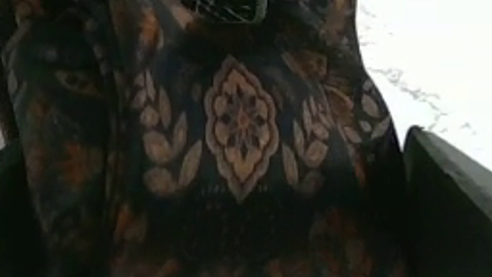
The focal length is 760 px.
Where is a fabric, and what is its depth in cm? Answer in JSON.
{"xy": [214, 164], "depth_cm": 11.6}
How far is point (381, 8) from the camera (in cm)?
16.7
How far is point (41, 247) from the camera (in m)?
0.117
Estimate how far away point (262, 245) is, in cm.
11.9
